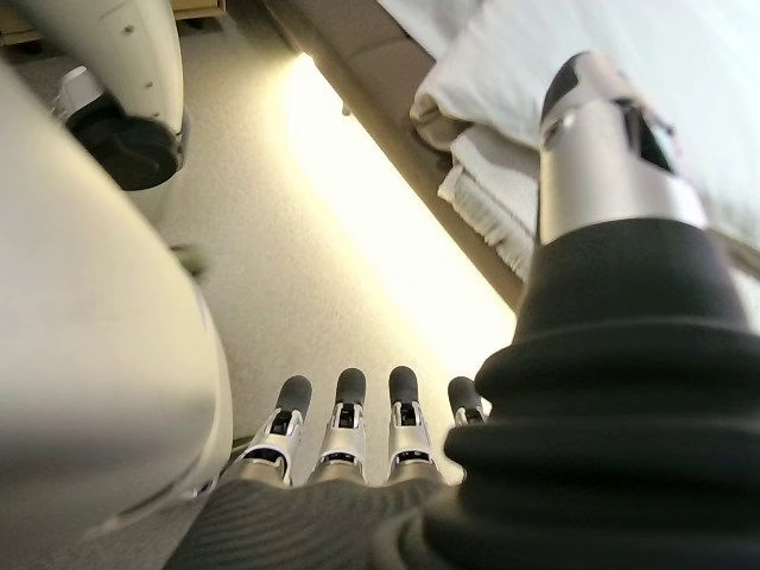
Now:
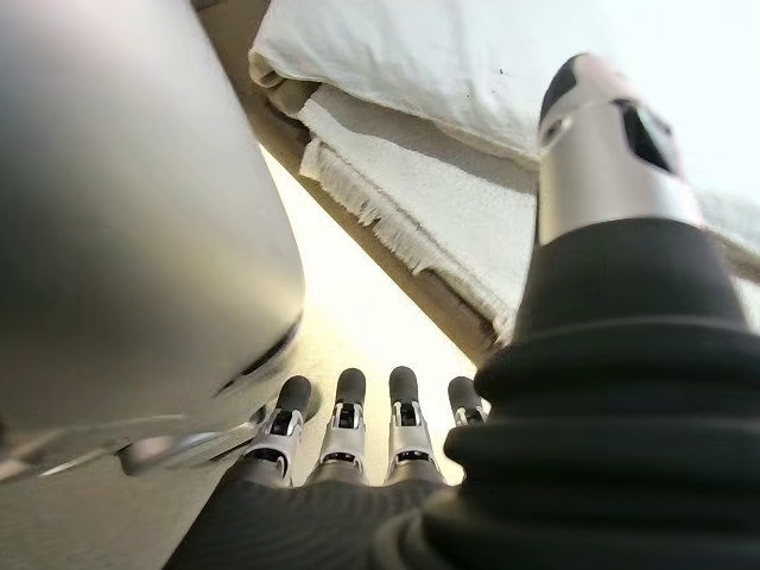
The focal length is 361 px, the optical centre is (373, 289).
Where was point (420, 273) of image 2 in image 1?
hidden
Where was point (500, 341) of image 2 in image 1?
hidden
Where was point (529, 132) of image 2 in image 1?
hidden
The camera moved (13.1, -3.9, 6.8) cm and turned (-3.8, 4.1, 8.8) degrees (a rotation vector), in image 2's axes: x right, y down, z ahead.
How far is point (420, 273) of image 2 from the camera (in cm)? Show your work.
In image 1: hidden, so can't triangulate
Depth: about 48.9 cm
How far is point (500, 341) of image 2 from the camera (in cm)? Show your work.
In image 1: hidden, so can't triangulate
Depth: about 46.9 cm
